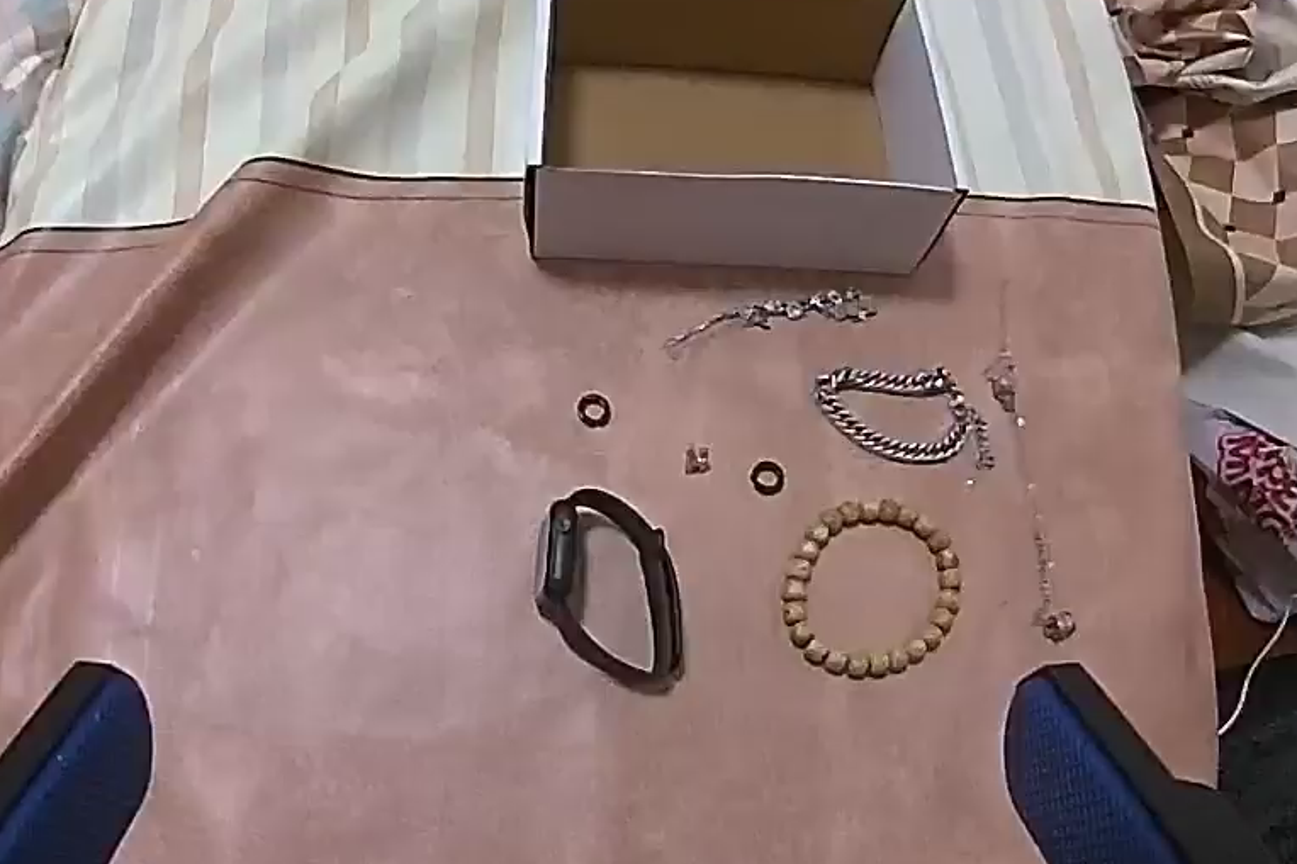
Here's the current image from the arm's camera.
Okay, the cardboard box near (718, 121) versus the black smartwatch near (559, 559): which one's closer to the camera? Answer: The black smartwatch
Planning a pinch grasp on the black smartwatch near (559, 559): how wide is it? Answer: 5.3 cm
Depth reading at the striped cloth near (342, 14)? Answer: 50.9 cm
How far from the black smartwatch near (559, 559) is the cardboard box near (718, 121)? Answer: 23.0 cm
